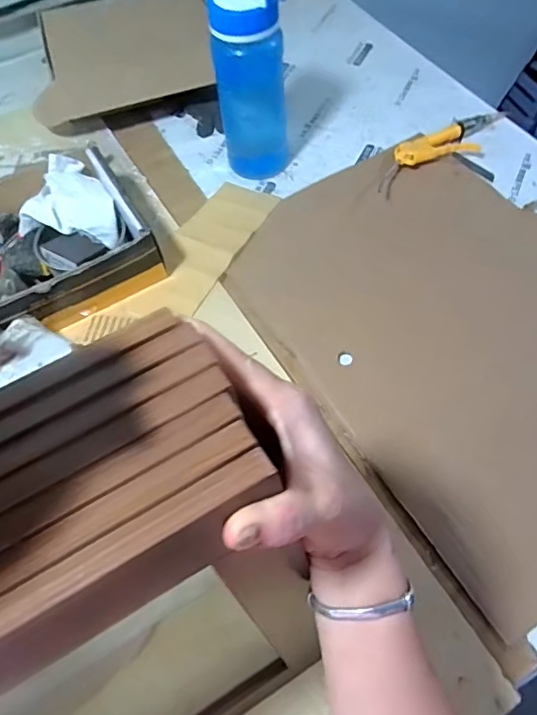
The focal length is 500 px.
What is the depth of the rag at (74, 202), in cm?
71.8
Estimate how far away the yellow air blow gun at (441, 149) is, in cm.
82.4
